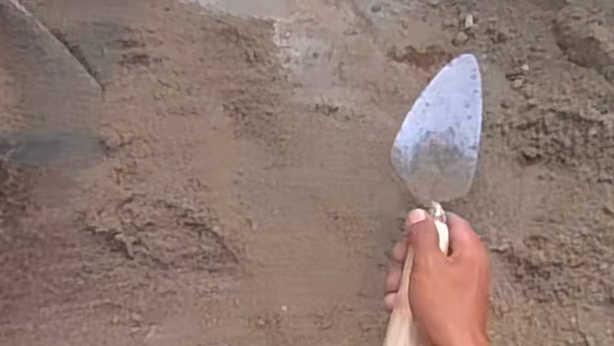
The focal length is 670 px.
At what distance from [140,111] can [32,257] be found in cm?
17.1

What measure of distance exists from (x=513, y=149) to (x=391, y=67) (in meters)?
0.17

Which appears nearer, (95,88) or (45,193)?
(45,193)

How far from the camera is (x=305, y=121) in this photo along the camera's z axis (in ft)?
2.48

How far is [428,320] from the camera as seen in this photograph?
0.50 m

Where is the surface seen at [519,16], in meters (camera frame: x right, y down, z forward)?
(0.258, -0.190, 0.784)

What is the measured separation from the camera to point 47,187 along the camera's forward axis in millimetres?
622

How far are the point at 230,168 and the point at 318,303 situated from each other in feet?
0.57

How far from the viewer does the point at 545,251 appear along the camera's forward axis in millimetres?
666

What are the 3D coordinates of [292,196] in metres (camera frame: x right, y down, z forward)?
(-0.014, 0.025, 0.721)

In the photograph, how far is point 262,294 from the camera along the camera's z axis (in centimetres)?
66.8

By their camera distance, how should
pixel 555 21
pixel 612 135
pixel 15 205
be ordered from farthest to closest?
pixel 555 21, pixel 612 135, pixel 15 205

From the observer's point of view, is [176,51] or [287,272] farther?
[176,51]

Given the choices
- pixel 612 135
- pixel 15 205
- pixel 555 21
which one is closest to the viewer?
pixel 15 205

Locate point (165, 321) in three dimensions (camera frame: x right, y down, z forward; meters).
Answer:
(-0.135, 0.142, 0.671)

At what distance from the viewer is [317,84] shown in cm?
77.8

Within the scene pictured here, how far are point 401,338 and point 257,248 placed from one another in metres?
0.21

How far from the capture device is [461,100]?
0.65m

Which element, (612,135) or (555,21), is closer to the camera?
(612,135)

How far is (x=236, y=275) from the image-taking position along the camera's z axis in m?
0.68

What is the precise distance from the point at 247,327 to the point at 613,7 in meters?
0.53

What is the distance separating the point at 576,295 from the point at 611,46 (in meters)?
0.28

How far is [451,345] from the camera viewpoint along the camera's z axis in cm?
47.9
